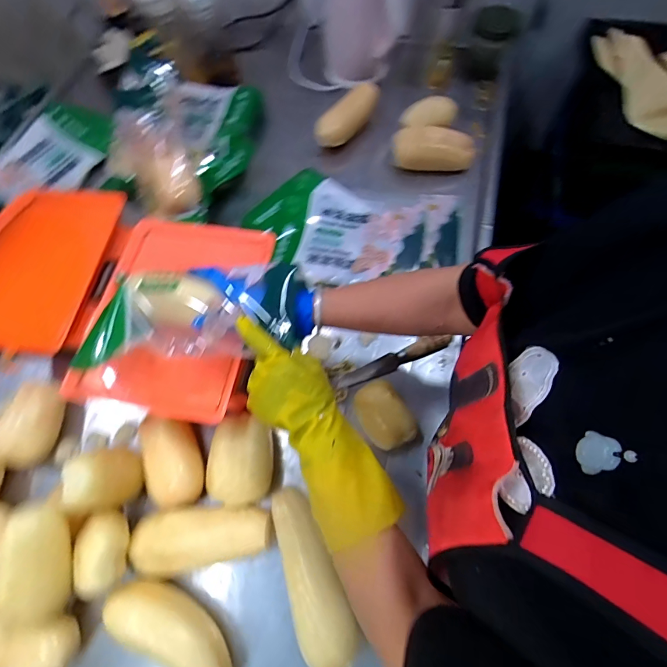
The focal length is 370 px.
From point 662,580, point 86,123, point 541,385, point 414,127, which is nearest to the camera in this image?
point 662,580

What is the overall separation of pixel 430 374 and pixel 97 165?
78.3cm

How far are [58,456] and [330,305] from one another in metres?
0.493

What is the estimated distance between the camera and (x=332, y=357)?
62.5 centimetres

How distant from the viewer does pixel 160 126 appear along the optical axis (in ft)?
2.053

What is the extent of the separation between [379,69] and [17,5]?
1.045 m

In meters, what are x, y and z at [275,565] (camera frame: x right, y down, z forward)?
(-0.081, 0.325, 0.516)

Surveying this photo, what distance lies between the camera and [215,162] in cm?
72.0

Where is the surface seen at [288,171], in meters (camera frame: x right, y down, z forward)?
(-0.100, -0.358, 0.811)

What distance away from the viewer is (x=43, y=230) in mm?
559

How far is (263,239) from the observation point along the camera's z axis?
583 mm

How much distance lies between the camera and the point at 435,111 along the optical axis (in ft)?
2.370

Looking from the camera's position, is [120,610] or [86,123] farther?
[86,123]

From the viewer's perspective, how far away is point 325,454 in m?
0.374

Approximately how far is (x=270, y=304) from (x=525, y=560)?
1.126 feet

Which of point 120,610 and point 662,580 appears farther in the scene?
point 120,610

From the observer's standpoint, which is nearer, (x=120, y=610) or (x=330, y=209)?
(x=120, y=610)

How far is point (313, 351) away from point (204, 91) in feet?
2.082

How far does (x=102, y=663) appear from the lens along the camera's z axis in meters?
0.514

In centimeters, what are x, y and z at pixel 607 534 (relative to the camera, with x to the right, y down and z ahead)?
(13.1, 9.6, 17.5)

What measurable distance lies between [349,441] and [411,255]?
40.8 cm

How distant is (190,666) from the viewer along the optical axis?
1.440 ft

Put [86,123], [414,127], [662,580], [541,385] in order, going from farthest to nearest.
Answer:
1. [86,123]
2. [414,127]
3. [541,385]
4. [662,580]
